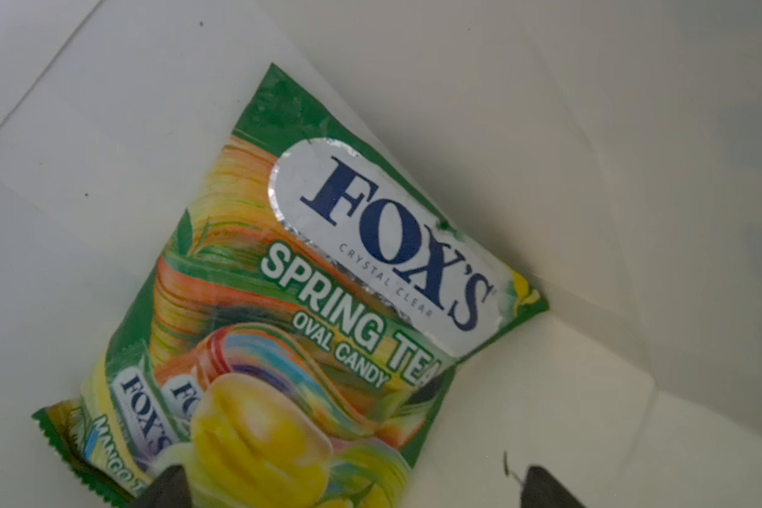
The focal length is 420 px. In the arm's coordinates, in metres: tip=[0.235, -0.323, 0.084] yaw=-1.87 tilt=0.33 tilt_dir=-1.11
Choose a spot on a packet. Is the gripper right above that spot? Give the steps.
Packet: at (316, 305)
Going straight down, the gripper lands at: (319, 387)
Error right in the picture ≈ 0.000 m
Error up in the picture ≈ 0.023 m
Picture right, in the arm's axes = (cos(yaw), sin(yaw)) = (cos(-1.87), sin(-1.87)) = (-0.295, -0.956)
Picture up, in the arm's axes = (-sin(yaw), cos(yaw)) = (0.956, -0.295)
Move = error right × picture right + error up × picture up = 0.000 × (-0.295, -0.956) + 0.023 × (0.956, -0.295) = (0.022, -0.007) m
Target = tip + move = (0.235, -0.323) + (0.022, -0.007) = (0.257, -0.330) m
Distance to move = √(0.022² + (-0.007)²) = 0.023 m
Lined up (within 0.02 m)? 0.023 ≥ 0.02, so no
